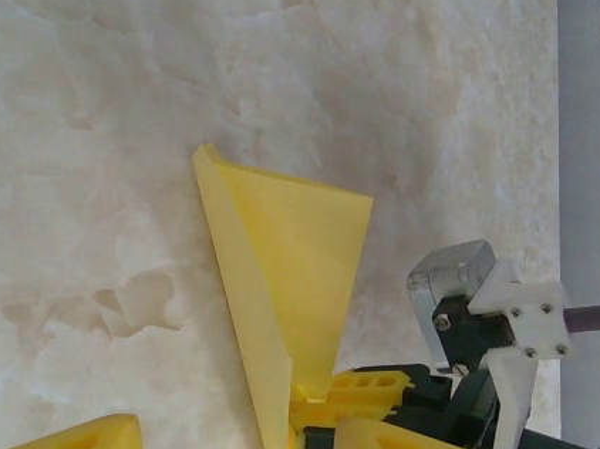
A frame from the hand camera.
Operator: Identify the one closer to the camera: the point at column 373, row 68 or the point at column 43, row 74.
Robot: the point at column 43, row 74
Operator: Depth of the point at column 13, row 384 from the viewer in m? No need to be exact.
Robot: about 0.19 metres
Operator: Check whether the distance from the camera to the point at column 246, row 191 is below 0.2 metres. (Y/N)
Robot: N
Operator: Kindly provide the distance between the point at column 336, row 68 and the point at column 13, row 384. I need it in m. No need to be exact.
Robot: about 0.25 metres
